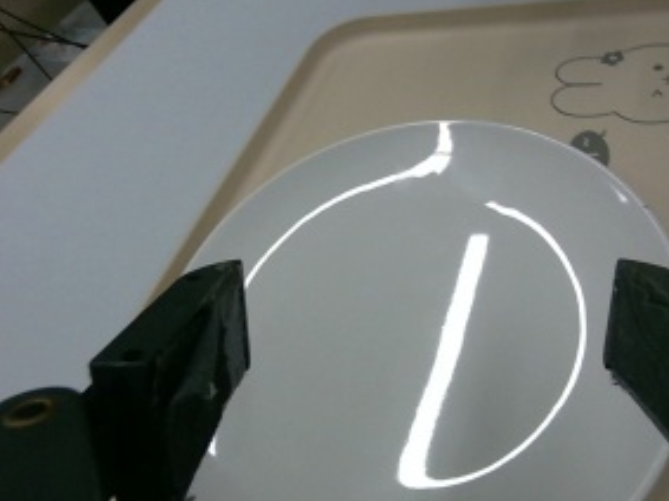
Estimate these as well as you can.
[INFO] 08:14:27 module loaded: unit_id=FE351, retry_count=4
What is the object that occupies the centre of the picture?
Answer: It is a glossy, round plate.
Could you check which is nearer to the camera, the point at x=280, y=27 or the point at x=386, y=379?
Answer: point at x=386, y=379
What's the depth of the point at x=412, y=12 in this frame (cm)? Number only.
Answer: 32.9
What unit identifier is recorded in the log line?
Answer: The recorded unit identifier is FE351.
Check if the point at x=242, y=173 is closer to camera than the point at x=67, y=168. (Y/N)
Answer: Y.
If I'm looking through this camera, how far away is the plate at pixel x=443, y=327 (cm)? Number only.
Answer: 20.0
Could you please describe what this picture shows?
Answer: The picture shows an empty, shiny plate resting on a beige tray with cartoon drawings, viewed between the dark fingers of a gripper.
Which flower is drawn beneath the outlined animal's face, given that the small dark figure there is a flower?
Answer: It is a dark round figure with a face, not a flower.
